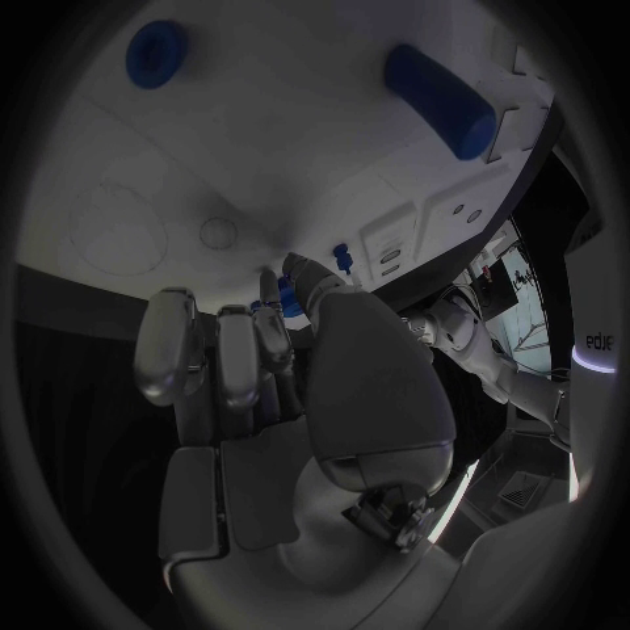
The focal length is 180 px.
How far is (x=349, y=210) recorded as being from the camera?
0.387 feet

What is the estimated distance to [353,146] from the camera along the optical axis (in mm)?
62

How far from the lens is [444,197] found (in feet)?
0.39

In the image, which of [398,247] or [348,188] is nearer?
[348,188]

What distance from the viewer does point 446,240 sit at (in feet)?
0.66

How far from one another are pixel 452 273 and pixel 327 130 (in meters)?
0.55

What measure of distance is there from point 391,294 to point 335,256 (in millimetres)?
263

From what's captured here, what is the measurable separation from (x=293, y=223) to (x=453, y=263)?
0.41 m

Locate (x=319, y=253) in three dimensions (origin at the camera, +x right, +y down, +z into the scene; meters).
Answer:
(0.008, -0.043, 0.153)

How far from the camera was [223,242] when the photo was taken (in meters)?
0.10

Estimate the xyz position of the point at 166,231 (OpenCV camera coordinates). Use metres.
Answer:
(-0.080, -0.037, 0.075)

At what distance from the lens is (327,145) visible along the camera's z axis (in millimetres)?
60

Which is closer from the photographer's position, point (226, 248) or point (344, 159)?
point (344, 159)

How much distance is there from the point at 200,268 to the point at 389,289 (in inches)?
12.59

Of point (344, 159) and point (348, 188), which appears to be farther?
point (348, 188)

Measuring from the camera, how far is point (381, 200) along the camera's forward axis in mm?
116

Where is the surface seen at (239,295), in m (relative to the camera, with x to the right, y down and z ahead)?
(-0.067, -0.014, 0.161)

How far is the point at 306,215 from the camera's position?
11.0 centimetres

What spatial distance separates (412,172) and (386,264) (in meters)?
0.11

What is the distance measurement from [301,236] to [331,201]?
0.03 meters

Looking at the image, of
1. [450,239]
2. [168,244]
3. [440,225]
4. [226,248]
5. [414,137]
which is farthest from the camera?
[450,239]

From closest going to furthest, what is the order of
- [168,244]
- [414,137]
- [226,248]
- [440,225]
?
[414,137], [168,244], [226,248], [440,225]

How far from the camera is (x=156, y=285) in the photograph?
102 mm
